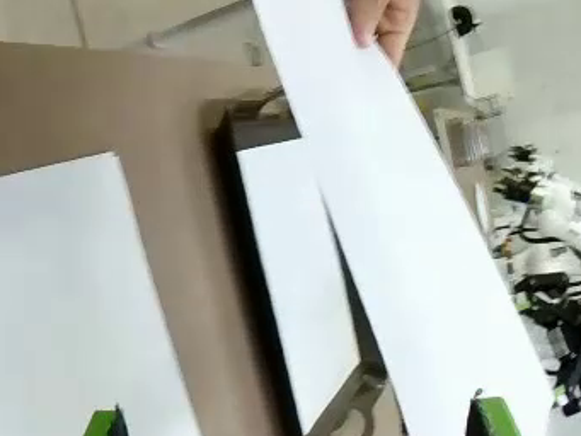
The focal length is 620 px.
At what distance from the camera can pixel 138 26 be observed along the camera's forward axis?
6.341ft

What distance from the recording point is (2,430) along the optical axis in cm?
29.3

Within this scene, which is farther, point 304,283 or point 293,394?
point 304,283

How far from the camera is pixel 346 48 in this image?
0.954ft

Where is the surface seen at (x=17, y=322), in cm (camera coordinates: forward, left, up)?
(32.1, 15.3, -5.9)

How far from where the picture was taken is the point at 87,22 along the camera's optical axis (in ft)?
5.551

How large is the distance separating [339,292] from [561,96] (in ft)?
13.929

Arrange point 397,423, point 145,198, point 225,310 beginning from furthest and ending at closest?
point 397,423
point 225,310
point 145,198

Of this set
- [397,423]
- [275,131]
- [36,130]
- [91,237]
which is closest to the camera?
[36,130]

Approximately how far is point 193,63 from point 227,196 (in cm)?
12.6

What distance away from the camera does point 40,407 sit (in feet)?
1.051

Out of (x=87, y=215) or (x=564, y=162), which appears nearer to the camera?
(x=87, y=215)

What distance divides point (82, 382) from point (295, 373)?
0.292 meters

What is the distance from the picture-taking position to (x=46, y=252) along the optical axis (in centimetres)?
35.0

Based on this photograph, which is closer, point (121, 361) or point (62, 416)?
point (62, 416)

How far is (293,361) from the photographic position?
1.997 feet

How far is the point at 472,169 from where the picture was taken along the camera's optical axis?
2.297 meters

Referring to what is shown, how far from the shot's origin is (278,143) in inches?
26.29

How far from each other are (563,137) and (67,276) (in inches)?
184.39

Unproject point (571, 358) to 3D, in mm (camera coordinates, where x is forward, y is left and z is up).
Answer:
(573, -287, -142)

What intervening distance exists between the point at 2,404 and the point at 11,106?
0.175 meters

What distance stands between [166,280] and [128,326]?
2.29 inches

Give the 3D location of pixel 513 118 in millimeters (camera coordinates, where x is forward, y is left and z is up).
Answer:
(4549, -1738, 773)
